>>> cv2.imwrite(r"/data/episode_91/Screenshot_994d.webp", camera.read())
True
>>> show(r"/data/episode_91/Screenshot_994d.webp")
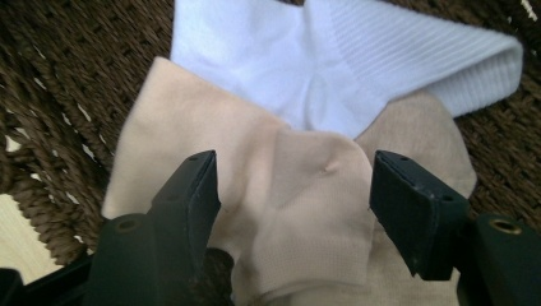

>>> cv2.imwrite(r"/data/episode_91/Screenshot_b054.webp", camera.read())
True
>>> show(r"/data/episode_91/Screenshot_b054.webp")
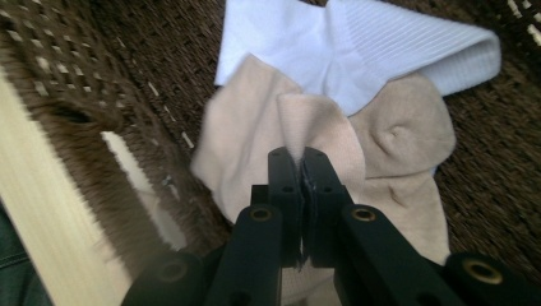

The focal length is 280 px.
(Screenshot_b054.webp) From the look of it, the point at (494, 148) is 0.187 m from the camera.
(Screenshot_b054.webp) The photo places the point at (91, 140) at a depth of 0.127 m.
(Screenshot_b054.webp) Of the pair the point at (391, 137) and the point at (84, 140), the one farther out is the point at (391, 137).
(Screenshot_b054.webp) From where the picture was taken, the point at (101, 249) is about 0.228 m away.
